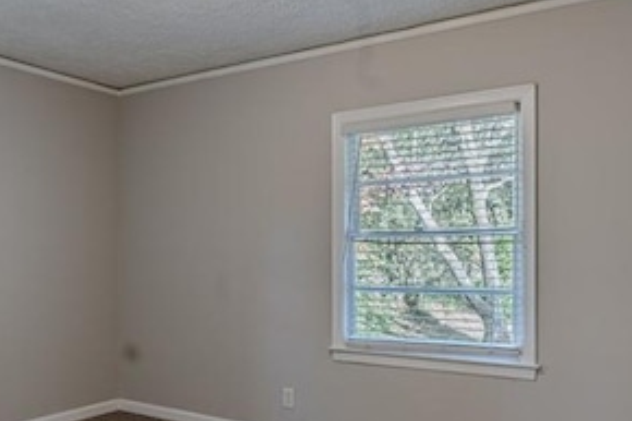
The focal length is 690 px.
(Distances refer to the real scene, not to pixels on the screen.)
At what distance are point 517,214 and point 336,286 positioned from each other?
1.17 m

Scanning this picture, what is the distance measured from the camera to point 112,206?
5312 millimetres

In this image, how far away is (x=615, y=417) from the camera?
3463 millimetres

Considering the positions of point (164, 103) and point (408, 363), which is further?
point (164, 103)

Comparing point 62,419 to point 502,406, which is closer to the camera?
point 502,406

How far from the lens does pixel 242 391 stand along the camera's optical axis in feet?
15.3

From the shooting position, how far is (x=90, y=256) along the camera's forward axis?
5100mm

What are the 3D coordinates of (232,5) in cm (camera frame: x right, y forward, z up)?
(-46, 368, 108)

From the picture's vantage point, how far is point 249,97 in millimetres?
4751

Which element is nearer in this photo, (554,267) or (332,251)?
(554,267)

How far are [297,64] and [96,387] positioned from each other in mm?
2816

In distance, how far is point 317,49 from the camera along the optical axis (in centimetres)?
444

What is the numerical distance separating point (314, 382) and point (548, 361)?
144 cm

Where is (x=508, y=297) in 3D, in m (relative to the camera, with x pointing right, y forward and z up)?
(1.02, 3.78, -0.47)

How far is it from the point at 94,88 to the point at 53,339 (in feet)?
6.27

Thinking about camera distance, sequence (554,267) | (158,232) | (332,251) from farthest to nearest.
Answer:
(158,232), (332,251), (554,267)

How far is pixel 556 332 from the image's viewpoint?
363 cm

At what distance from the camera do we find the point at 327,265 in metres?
4.36

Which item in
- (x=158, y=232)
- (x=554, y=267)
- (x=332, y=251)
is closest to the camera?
(x=554, y=267)

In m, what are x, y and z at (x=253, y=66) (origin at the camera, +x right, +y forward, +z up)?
(-0.44, 4.73, 0.98)

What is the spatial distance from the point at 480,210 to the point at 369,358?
110cm

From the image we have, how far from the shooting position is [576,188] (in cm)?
361

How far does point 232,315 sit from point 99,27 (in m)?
2.07
